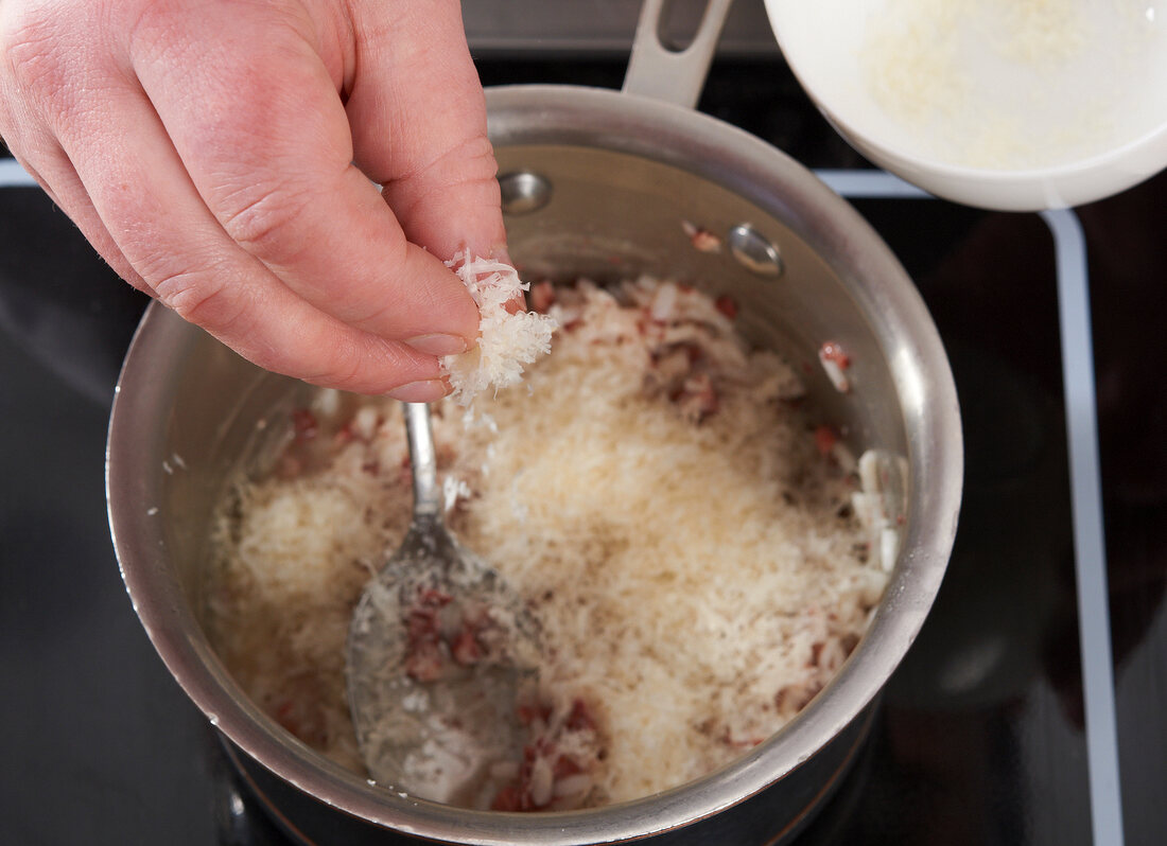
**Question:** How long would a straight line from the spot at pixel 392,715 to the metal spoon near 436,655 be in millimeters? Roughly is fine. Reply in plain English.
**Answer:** The distance is about 16 mm.

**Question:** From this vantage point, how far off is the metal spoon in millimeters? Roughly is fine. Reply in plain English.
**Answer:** About 307 mm from the camera.

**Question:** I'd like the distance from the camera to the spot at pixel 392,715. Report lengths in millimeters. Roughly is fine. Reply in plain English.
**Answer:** 301 mm, roughly.

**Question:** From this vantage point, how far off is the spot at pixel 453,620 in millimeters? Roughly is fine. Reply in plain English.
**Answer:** It's roughly 312 mm from the lens.

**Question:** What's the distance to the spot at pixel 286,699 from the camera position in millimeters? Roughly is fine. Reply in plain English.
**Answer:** 304 mm or so.

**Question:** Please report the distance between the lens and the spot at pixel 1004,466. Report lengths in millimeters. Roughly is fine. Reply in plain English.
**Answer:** It's roughly 313 mm from the lens.

